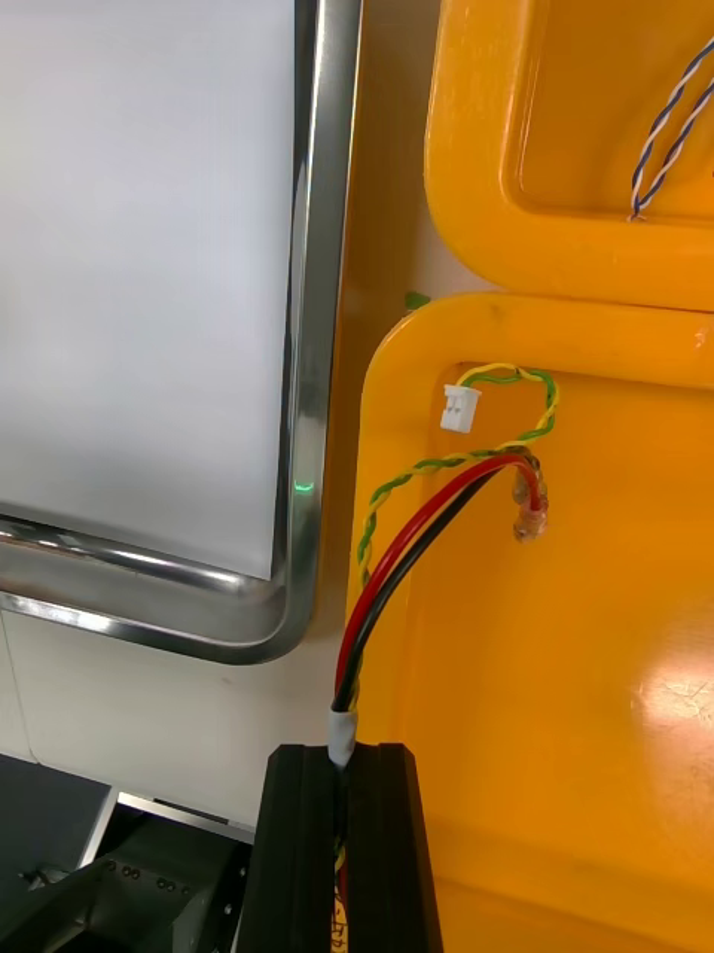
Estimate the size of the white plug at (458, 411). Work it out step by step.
Actual size: about 1.0 cm
Opposite edges: (455, 431), (463, 387)
Apparent size = sqrt((463 - 455)^2 + (431 - 387)^2) = 45 px
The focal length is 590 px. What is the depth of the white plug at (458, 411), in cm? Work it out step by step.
Distance from the camera = focal length * actual size / apparent size = 590 * 1.0 / 45 = 13.1 cm
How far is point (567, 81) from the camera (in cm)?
15.9
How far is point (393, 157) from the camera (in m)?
0.178
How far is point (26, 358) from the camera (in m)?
0.232
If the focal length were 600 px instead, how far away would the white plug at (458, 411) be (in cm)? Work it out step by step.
Distance from the camera = focal length * actual size / apparent size = 600 * 1.0 / 45 = 13.3 cm
